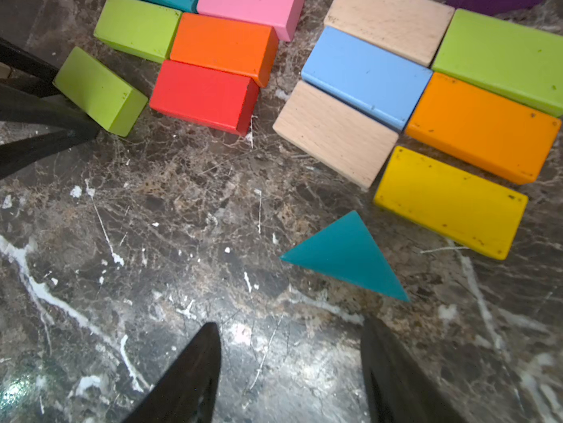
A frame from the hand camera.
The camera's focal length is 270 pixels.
Estimate the actual length of the light blue brick at (366,75).
=> 6.0 centimeters
Would a 1.6 centimeters slot accommodate the yellow brick at (451,199) widthwise? Write 1 for yes and 0 for no.
=> 0
From the camera's point of view, which is nearer: the light blue brick at (366,75) or the teal wedge?
=> the teal wedge
